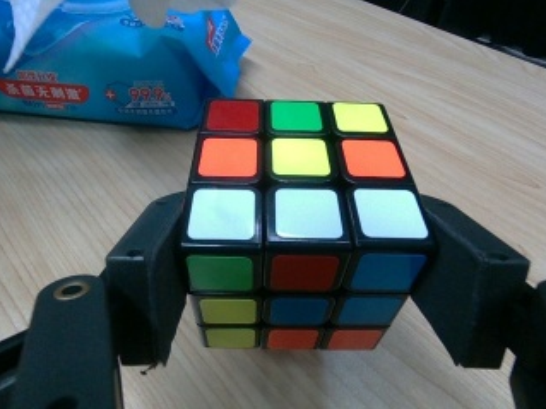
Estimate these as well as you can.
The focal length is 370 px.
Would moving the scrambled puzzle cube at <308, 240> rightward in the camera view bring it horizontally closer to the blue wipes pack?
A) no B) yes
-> A) no
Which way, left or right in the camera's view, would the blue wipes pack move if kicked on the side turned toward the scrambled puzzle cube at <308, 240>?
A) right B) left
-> B) left
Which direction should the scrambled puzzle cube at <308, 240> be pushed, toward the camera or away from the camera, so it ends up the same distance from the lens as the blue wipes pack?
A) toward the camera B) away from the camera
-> B) away from the camera
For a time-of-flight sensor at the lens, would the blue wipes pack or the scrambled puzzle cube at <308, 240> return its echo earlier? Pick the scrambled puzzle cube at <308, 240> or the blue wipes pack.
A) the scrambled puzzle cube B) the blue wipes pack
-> A) the scrambled puzzle cube
